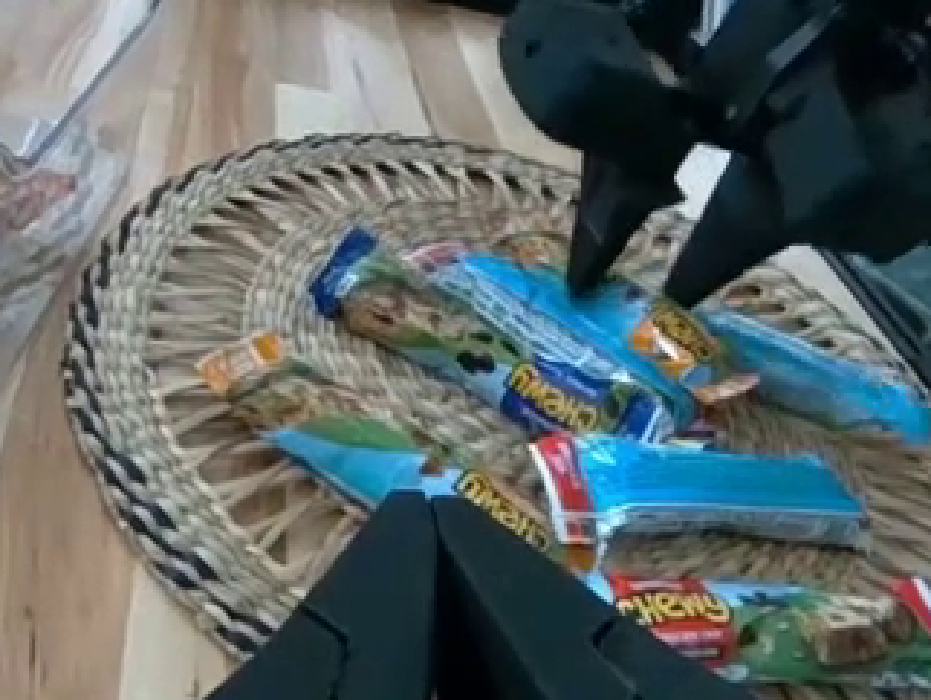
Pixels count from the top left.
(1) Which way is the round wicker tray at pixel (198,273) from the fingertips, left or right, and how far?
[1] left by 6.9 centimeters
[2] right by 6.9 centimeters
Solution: 1
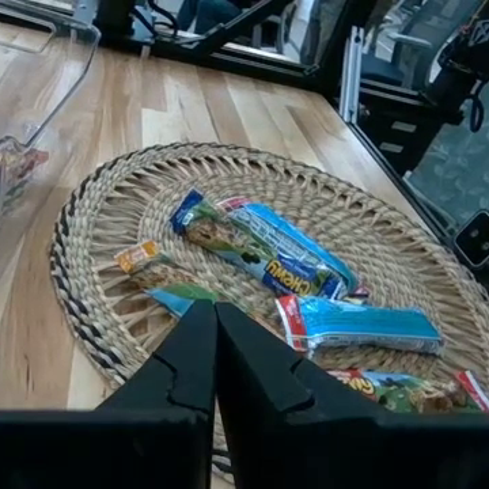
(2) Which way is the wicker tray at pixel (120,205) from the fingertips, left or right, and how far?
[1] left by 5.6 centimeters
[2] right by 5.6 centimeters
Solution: 1
